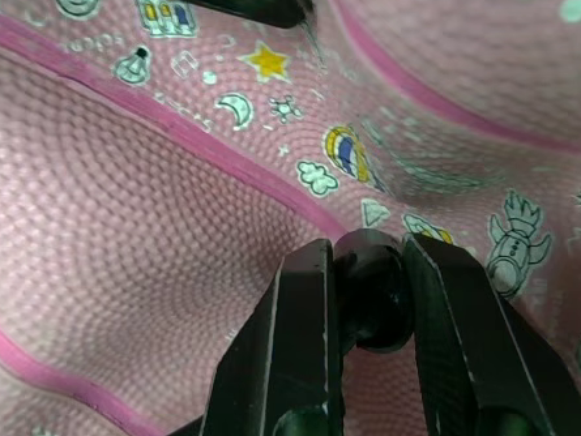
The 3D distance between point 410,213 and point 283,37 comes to 42 mm.
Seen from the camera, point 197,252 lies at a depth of 96 mm.
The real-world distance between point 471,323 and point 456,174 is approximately 24 mm.
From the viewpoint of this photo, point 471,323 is 68 mm away.
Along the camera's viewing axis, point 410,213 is 103 mm out.
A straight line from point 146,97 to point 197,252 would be 29 mm long.
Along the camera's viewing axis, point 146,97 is 90 mm out.
